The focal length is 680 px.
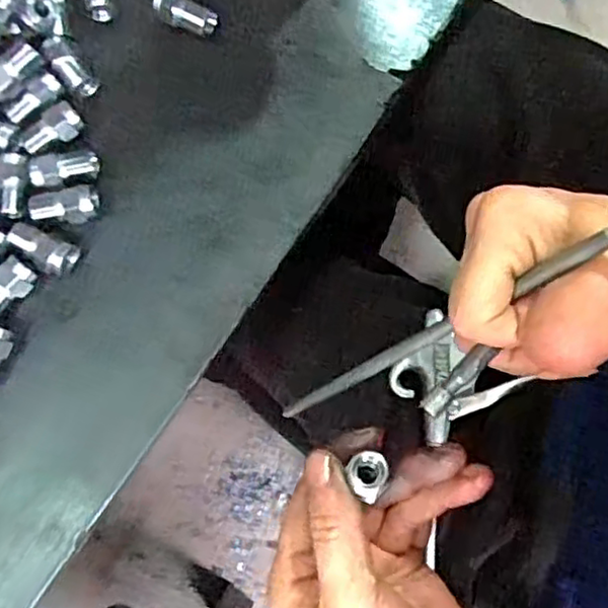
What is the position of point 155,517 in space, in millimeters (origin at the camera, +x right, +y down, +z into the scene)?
(-184, 265, 878)

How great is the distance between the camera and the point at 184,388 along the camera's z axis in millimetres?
325

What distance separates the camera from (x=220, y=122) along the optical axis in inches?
13.47

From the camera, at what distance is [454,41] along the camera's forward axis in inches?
14.97

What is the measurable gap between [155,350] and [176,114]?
0.119 m

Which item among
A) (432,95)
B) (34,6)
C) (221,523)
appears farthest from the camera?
(221,523)

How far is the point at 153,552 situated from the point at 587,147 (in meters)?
0.724

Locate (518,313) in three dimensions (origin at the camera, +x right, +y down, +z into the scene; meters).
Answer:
(0.074, 0.003, 0.232)

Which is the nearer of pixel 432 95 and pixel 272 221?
pixel 272 221

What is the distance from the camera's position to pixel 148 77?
343mm

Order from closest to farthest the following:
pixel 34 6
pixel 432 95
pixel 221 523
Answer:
1. pixel 34 6
2. pixel 432 95
3. pixel 221 523

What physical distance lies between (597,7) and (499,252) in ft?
3.069

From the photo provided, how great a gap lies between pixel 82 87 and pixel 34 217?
0.068m

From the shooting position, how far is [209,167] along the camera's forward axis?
0.339m

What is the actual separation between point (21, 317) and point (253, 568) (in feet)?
2.081

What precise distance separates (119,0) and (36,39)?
0.046m

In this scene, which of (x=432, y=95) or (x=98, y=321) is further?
(x=432, y=95)

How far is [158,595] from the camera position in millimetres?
889

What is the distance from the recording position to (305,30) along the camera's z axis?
335 mm

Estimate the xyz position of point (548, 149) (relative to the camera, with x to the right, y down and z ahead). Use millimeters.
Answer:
(150, -95, 407)

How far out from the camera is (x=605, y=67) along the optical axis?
406 millimetres

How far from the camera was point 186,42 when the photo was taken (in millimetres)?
340

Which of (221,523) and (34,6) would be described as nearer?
(34,6)
